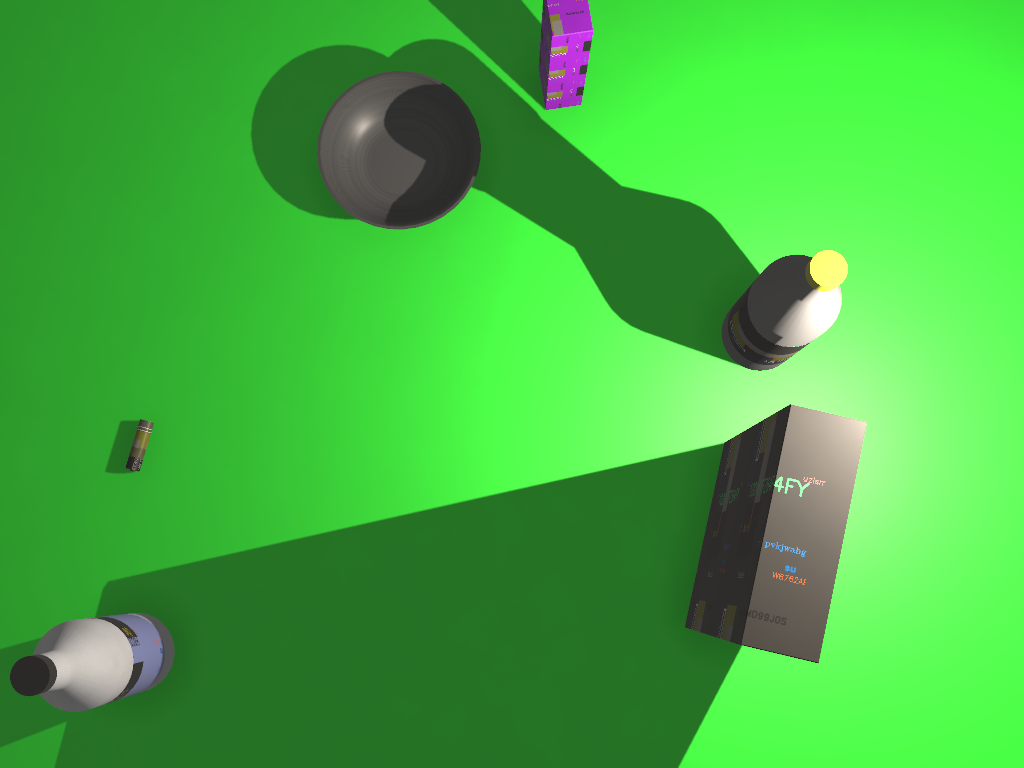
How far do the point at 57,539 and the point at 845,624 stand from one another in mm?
776

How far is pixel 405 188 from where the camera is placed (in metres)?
1.402

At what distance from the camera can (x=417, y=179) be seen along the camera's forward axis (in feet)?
4.605

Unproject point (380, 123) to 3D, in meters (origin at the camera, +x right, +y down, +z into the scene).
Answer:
(-0.134, -0.265, 1.408)

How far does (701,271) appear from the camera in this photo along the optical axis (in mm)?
1396

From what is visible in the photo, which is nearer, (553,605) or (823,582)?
(823,582)

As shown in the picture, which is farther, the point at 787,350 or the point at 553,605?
the point at 553,605

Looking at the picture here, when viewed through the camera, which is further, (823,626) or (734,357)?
(734,357)

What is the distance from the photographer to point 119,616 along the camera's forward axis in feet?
4.143

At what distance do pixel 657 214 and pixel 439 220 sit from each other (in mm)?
221

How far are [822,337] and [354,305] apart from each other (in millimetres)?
471

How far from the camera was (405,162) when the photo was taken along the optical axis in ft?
4.612

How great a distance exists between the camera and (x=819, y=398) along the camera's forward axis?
4.527 ft

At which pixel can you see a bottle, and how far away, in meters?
[96, 661], 1.131 meters

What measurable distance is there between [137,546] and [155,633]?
0.103 metres

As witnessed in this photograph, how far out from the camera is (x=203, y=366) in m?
1.381

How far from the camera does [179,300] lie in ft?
4.560

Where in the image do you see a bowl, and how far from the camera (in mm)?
(399,150), 1408 mm

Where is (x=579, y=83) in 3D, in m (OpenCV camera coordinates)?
(0.066, -0.294, 1.353)
